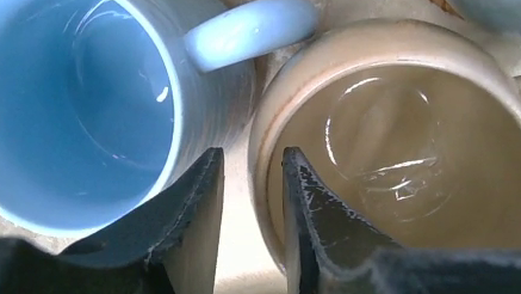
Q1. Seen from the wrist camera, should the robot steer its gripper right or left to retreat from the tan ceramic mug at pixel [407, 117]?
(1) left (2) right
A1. (1)

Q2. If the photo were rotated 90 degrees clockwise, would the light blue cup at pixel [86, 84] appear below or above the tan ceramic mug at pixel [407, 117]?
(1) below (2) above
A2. (2)

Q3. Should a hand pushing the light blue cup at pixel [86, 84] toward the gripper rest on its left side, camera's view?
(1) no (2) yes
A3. (2)

